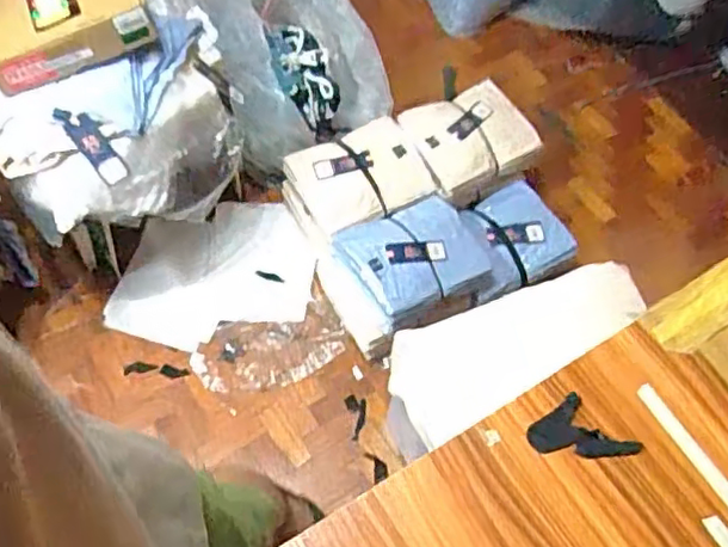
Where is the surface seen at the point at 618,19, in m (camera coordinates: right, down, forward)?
(0.632, -0.629, 1.759)

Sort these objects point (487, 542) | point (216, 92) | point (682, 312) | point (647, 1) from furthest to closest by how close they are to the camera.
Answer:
point (647, 1) → point (216, 92) → point (682, 312) → point (487, 542)

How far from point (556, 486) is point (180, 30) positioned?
1040mm

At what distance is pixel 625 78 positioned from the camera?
70.93 inches

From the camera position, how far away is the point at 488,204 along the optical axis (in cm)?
151.2

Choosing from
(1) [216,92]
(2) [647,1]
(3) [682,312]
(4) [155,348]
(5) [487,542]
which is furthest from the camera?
(2) [647,1]

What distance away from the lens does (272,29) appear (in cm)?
152.5

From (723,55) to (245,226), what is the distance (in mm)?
1265

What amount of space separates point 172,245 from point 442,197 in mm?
577

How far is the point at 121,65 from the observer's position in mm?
1165

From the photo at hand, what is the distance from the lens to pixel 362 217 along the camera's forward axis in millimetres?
1439

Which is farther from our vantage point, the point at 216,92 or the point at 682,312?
the point at 216,92

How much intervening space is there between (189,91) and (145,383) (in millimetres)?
566

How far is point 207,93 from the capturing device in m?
1.252

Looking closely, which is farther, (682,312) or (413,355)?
(413,355)

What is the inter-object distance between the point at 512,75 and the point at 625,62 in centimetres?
28.6

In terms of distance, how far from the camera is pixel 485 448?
50.2cm

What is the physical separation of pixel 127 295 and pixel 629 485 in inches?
46.35

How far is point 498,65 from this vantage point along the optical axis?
1848 millimetres

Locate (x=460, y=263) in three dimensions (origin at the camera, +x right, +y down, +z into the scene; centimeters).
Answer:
(18.3, -1.9, 135.0)

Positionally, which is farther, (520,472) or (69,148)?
(69,148)

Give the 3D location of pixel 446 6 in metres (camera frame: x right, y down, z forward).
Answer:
(0.216, -0.694, 1.845)

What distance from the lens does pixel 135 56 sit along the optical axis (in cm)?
116.5
